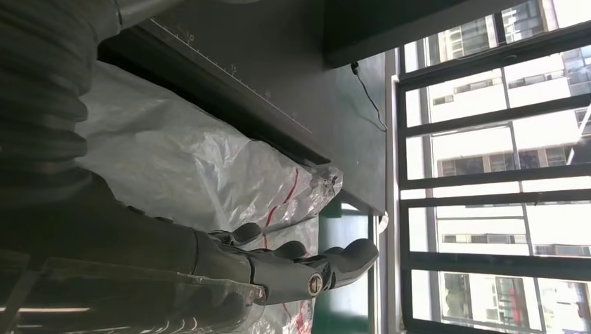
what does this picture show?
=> it shows a black robot hand beside some crumpled see-through plastic in a room with large windows.
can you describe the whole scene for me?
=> a dark robotic hand with jointed fingers reaches in from the left, next to a crinkly clear plastic bag with red lines on it. beyond that there's a dark surface with a thin black cable, and big dark-framed windows on the right look out on pale buildings. the whole view seems to be turned on its side.
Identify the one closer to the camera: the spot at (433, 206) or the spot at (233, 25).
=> The spot at (233, 25).
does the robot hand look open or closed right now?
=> the dark fingers look partly curled, but it's hard to tell from this angle whether the hand is fully open or closed.
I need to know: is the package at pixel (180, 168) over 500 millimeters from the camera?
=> Nope.
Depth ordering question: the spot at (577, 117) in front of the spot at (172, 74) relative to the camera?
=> Nope.
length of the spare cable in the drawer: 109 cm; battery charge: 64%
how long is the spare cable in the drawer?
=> the spare cable is 109 cm long.
